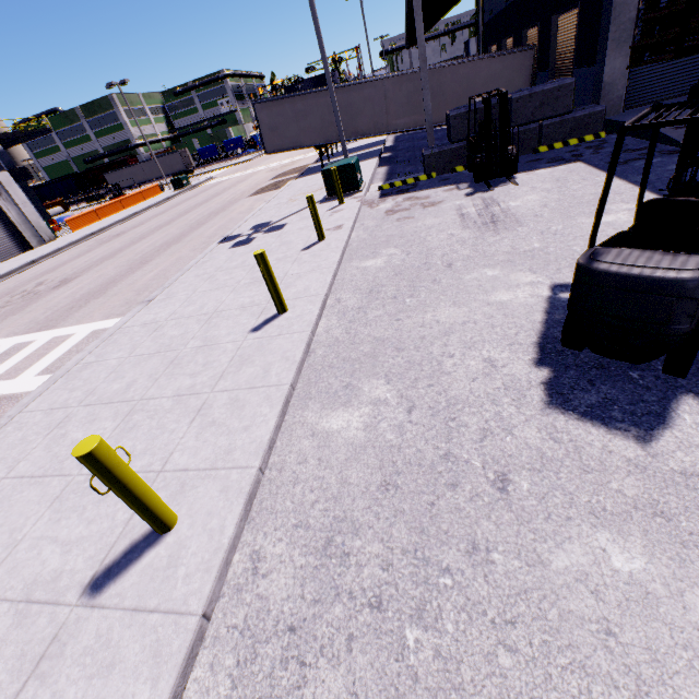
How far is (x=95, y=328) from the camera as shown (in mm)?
9242

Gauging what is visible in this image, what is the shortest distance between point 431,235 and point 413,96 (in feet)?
51.9

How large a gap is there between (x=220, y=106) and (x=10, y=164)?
58.8 metres

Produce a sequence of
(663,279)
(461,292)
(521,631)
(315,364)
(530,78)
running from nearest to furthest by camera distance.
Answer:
(521,631) < (663,279) < (315,364) < (461,292) < (530,78)

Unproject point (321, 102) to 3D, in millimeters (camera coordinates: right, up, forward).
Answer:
(-1593, 14145, 19984)

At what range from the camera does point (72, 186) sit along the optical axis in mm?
70438

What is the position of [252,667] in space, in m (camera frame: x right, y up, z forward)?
(-0.67, -2.22, 2.44)

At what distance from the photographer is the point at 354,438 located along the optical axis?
388 cm

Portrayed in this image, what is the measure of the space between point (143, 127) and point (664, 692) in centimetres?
9449

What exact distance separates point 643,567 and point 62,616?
4474mm

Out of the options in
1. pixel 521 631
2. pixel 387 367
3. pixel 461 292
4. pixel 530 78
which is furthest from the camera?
pixel 530 78

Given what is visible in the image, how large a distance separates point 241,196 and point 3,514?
73.6 feet

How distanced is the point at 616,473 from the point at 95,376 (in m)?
7.68

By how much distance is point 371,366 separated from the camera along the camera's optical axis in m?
4.83

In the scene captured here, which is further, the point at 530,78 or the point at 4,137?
the point at 4,137

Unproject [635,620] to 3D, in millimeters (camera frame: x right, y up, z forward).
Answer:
(1760, -1673, 2154)

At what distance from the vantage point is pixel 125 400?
544 cm

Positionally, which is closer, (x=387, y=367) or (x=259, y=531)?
(x=259, y=531)

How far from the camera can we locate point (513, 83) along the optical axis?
725 inches

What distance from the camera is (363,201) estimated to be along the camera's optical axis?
41.4 feet

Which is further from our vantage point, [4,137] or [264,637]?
[4,137]

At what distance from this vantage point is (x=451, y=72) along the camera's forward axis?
728 inches

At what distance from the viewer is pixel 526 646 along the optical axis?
2.18m
